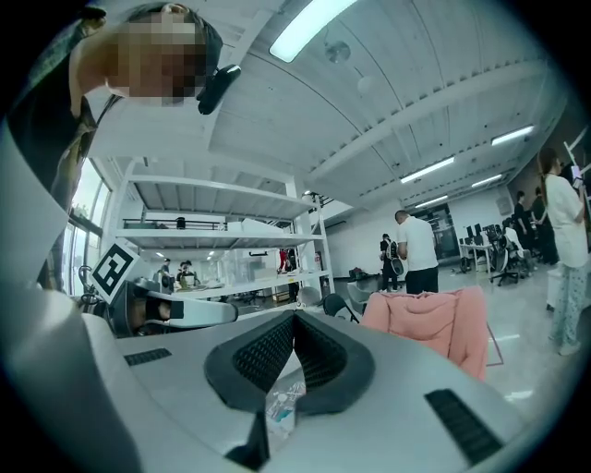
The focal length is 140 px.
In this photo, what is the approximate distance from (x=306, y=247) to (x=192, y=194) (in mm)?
1523

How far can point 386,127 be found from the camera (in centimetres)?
143.6

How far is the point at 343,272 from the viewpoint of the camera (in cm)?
546.7

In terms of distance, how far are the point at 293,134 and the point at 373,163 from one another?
1.83 m

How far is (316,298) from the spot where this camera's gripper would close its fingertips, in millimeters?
1718

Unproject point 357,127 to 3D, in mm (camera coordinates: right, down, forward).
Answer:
(931, -1687, 1614)

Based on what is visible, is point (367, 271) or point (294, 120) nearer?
point (294, 120)

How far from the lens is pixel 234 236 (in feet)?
3.59

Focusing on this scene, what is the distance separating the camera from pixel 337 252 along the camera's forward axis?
5.59 meters

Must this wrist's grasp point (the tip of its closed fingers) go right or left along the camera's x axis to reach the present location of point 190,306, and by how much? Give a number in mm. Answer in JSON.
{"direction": "left", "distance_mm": 100}

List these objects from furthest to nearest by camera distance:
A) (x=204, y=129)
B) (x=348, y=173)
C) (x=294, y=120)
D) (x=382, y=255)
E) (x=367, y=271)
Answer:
(x=367, y=271) → (x=382, y=255) → (x=348, y=173) → (x=294, y=120) → (x=204, y=129)

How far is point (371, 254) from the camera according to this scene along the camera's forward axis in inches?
181.93

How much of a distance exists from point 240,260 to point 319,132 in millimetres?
2017

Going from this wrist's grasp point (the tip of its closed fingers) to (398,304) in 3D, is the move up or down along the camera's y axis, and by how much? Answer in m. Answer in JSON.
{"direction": "down", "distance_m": 0.304}

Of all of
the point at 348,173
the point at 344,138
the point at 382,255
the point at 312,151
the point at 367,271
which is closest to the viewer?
the point at 344,138

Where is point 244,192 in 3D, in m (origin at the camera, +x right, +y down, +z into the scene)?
(-0.457, -0.450, 1.200)

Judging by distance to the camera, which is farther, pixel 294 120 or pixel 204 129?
pixel 294 120

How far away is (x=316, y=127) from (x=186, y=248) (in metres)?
2.23

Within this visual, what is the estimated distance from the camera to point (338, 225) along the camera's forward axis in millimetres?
5505

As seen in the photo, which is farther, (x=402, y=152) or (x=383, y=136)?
(x=402, y=152)

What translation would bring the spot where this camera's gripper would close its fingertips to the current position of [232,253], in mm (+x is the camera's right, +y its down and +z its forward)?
(-525, 48, 1034)

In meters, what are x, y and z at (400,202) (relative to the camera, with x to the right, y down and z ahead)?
(3.577, -1.321, 3.987)

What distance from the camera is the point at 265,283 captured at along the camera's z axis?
114.3cm

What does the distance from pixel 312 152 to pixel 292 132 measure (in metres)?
0.56

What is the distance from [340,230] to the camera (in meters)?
5.46

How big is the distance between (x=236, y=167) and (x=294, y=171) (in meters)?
0.99

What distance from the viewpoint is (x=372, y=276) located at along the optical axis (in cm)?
456.4
